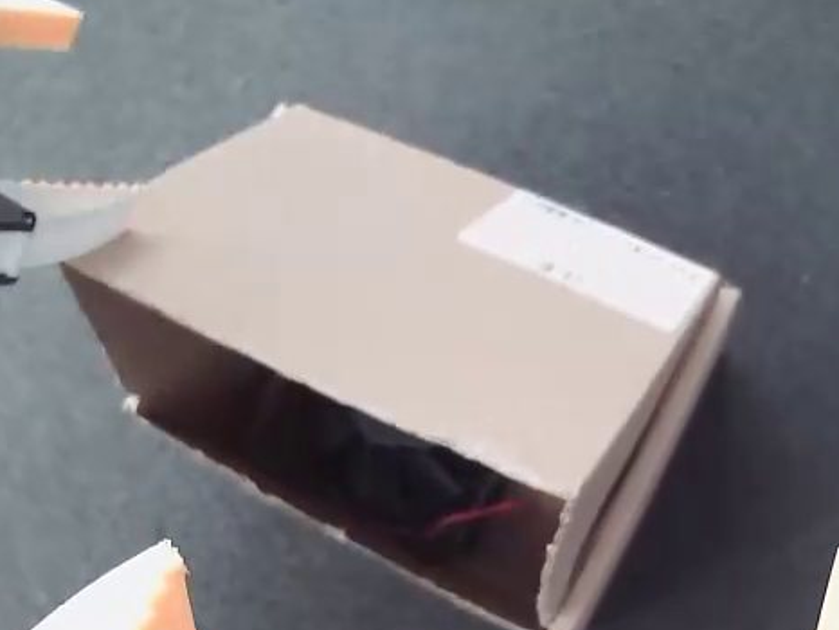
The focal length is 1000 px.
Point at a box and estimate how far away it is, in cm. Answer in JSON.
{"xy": [443, 362], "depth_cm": 25.7}
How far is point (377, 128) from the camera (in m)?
0.431
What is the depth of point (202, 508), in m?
0.418
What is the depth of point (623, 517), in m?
0.317
